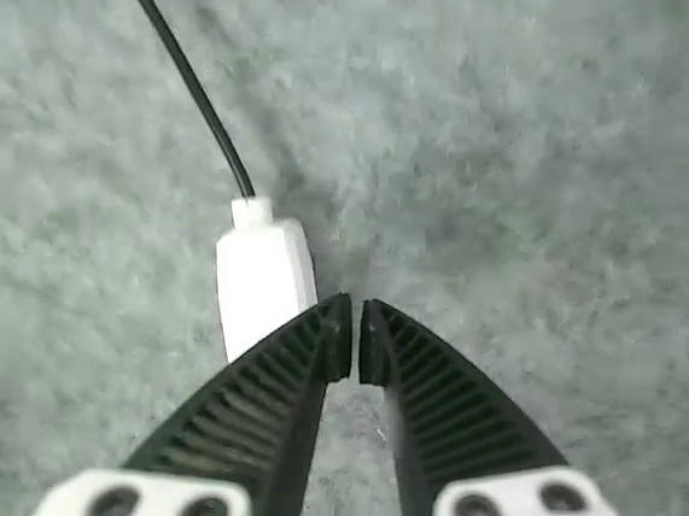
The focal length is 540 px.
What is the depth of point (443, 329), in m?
0.162
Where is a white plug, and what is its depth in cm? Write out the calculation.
Location: (267, 286)
Edge pixels: (217, 282), (313, 270)
Apparent size = √((313 − 217)² + (282 − 270)²) = 97 px
Real size ≈ 2.6 cm
Depth = focal length × real size ÷ apparent size = 540 × 2.6 ÷ 97 = 14.5 cm
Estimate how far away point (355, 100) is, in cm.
15.3
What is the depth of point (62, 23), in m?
0.151
